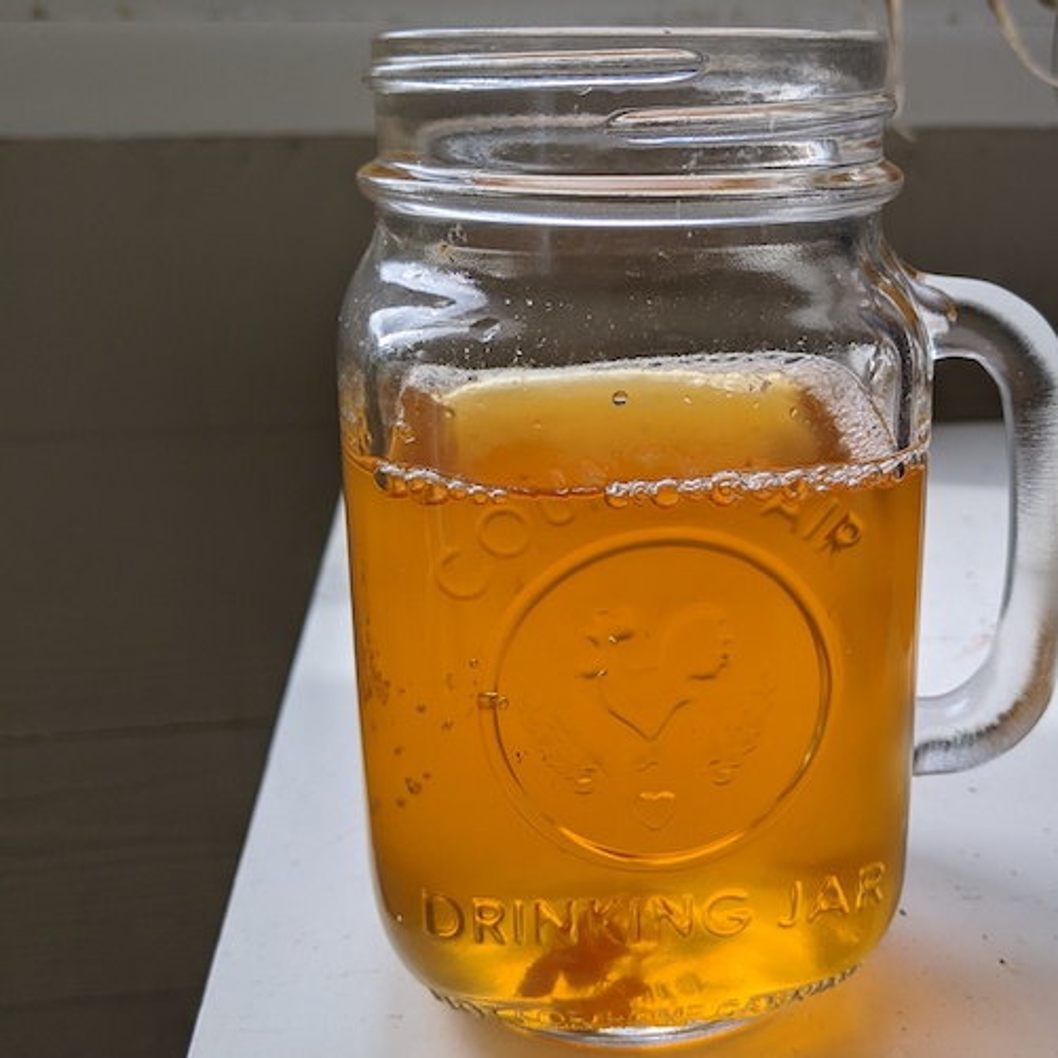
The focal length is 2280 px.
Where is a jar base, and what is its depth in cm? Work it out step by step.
Pixel: (630, 1029)
Endpoints: (444, 1004), (854, 970)
Apparent size = √((854 - 444)² + (1004 - 970)²) = 411 px
Actual size ≈ 5.7 cm
Distance from the camera = focal length × actual size / apparent size = 2280 × 5.7 / 411 = 31.6 cm
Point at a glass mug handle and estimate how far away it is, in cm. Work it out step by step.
Pixel: (1029, 524)
Endpoints: (999, 752), (1016, 296)
Apparent size = √((1016 - 999)² + (752 - 296)²) = 456 px
Actual size ≈ 6.9 cm
Distance from the camera = focal length × actual size / apparent size = 2280 × 6.9 / 456 = 34.5 cm
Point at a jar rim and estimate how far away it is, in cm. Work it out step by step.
Pixel: (632, 125)
Endpoints: (379, 121), (881, 125)
Apparent size = √((881 - 379)² + (125 - 121)²) = 502 px
Actual size ≈ 6.7 cm
Distance from the camera = focal length × actual size / apparent size = 2280 × 6.7 / 502 = 30.4 cm
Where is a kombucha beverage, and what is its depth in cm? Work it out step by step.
Pixel: (636, 687)
Endpoints: (624, 1035), (649, 364)
Apparent size = √((649 - 624)² + (1035 - 364)²) = 671 px
Actual size ≈ 9.3 cm
Distance from the camera = focal length × actual size / apparent size = 2280 × 9.3 / 671 = 31.6 cm
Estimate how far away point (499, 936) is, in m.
0.319
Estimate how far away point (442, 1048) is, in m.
0.323
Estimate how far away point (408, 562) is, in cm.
31.6
